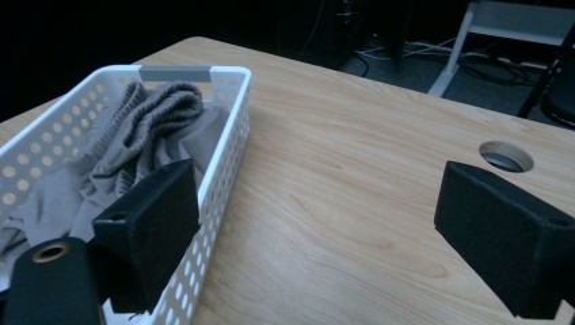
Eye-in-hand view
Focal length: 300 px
Not the pixel distance, the real one: how far is point <465, 57> from the grey handle at <175, 73>?
The distance is about 1961mm.
Is point <361, 56> less than 3000mm out from the lens? Write 1 for yes and 0 for no.
1
how much behind point <159, 199> is the grey handle at <175, 73>
It's 243mm farther away.
